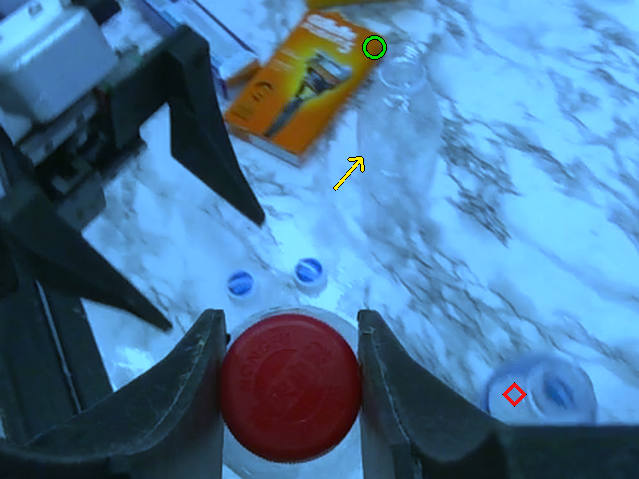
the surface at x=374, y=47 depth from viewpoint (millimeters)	629
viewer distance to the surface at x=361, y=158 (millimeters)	451
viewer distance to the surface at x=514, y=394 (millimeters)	306
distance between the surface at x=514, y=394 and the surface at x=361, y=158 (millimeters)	218
